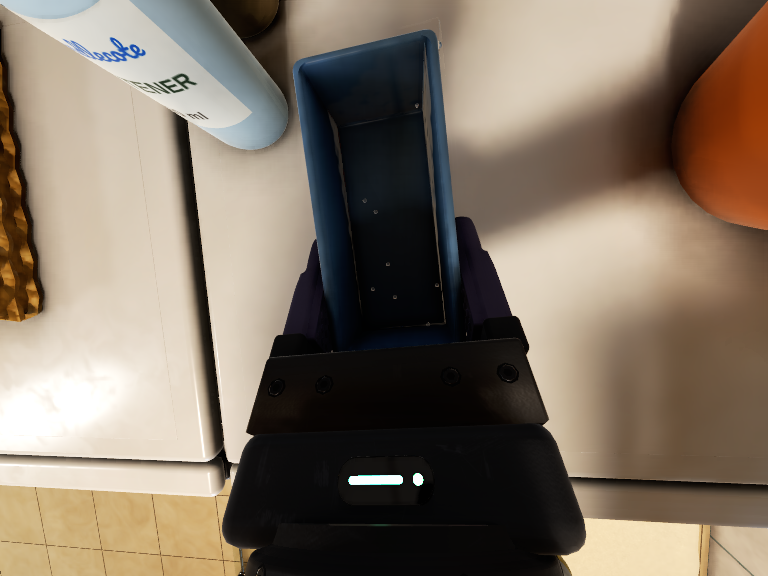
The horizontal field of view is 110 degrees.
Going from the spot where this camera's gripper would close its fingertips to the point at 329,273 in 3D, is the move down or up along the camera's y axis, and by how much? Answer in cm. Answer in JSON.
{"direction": "down", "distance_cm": 1.7}

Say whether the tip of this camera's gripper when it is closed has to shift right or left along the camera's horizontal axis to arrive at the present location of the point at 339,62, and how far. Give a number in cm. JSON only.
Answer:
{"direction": "left", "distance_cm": 1.9}

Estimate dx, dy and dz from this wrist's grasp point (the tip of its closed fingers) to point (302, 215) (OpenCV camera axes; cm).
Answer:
(-8.0, -4.5, 12.5)

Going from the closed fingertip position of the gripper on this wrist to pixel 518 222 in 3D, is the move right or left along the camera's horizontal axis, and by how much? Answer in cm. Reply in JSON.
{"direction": "right", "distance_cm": 11.2}

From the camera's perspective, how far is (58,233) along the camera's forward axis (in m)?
0.285

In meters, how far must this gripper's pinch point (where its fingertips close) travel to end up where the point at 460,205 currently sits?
0.134

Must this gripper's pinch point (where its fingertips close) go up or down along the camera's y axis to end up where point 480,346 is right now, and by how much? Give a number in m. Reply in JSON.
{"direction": "down", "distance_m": 0.037}

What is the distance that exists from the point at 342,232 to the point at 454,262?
58 mm

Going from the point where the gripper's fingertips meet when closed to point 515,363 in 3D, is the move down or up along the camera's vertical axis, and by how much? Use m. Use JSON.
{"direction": "down", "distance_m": 0.040}

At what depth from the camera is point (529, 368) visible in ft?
0.205

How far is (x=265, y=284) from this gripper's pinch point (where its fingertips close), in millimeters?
182

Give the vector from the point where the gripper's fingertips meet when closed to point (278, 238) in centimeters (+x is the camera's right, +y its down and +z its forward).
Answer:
(-10.4, -2.5, 13.0)

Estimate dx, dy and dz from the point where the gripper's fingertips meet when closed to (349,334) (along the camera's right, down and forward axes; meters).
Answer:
(-0.019, 0.043, -0.008)

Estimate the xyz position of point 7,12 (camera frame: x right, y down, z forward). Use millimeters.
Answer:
(-372, -272, 267)

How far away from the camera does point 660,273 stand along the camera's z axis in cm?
22.4

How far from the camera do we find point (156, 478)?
307mm

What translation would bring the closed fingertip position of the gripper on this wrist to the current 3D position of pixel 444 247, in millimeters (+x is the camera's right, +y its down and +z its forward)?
(21, 6, -17)

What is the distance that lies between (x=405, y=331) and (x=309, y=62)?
11.5 centimetres

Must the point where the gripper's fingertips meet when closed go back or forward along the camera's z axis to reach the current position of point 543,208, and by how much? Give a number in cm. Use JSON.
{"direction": "forward", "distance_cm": 10.0}

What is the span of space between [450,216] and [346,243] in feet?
0.187
